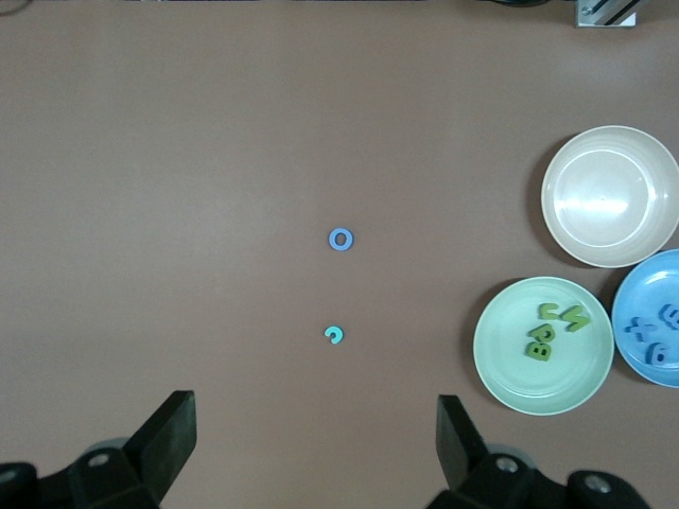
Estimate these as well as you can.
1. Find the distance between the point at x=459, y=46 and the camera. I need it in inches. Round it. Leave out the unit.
23
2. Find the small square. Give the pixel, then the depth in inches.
no small square in this image
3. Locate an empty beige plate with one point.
x=612, y=244
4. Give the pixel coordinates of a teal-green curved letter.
x=334, y=335
